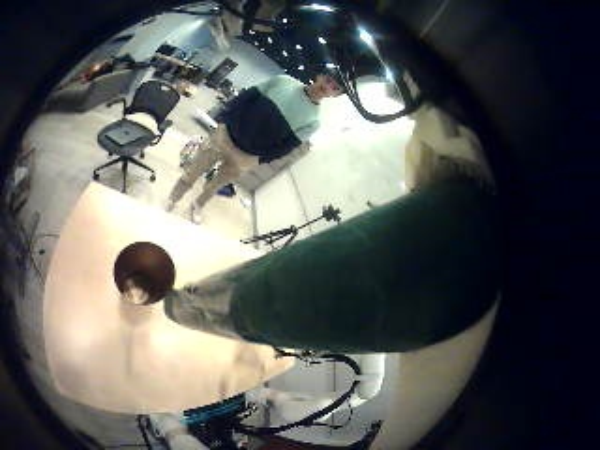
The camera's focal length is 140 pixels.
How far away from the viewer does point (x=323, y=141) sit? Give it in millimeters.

1546

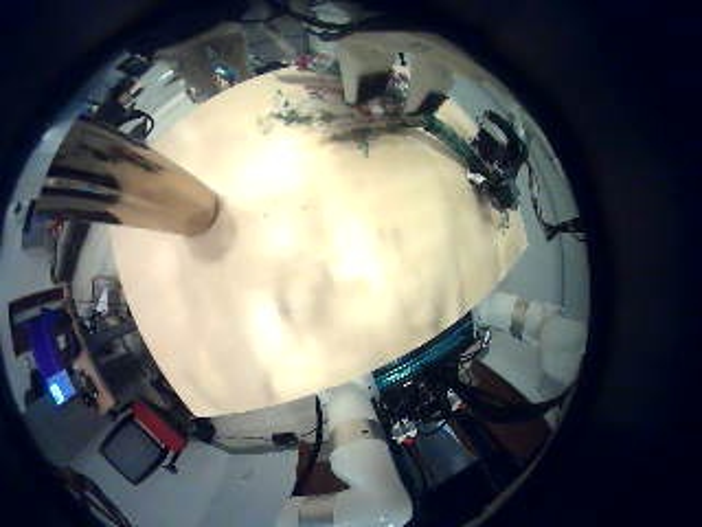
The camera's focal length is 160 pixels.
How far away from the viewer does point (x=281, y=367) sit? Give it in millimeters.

304

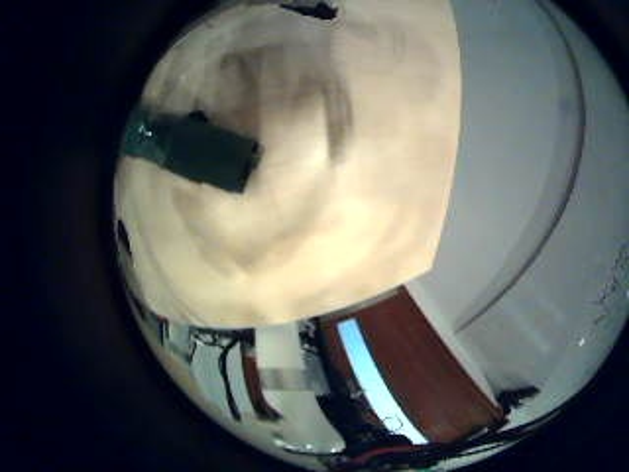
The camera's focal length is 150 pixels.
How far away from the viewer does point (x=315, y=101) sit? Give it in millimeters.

85

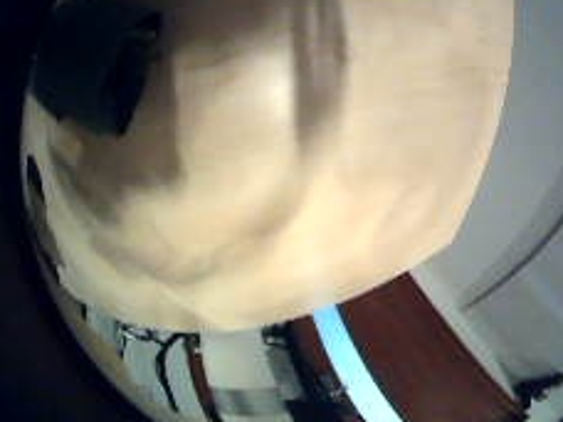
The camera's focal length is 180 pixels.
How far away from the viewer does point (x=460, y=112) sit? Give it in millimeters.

61

